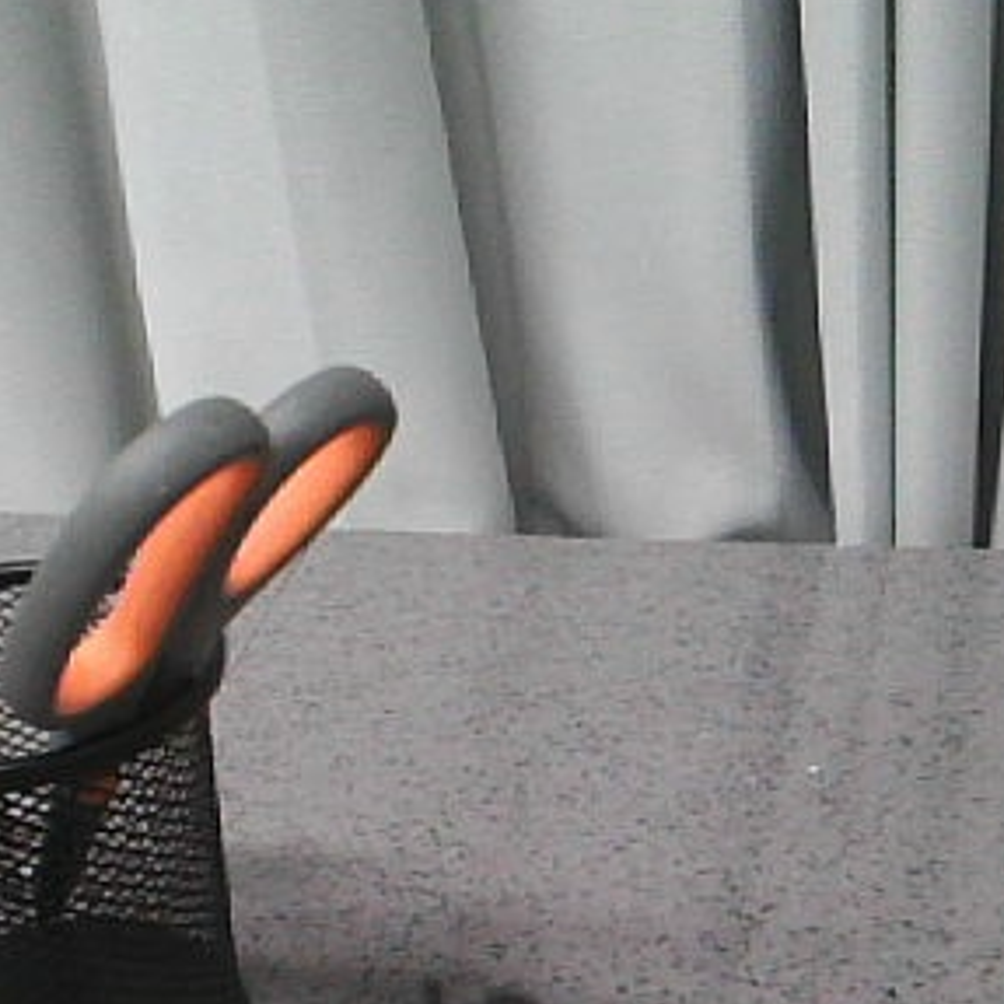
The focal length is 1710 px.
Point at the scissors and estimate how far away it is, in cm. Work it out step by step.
Pixel: (218, 495)
Opposite edges: (34, 723), (315, 374)
Apparent span = √((315 - 34)² + (723 - 374)²) = 448 px
Real span ≈ 7.2 cm
Depth = focal length · real span / apparent span = 1710 · 7.2 / 448 = 27.5 cm
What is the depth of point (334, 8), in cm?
54.0
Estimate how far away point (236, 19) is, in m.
0.546
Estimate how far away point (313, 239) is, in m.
0.574
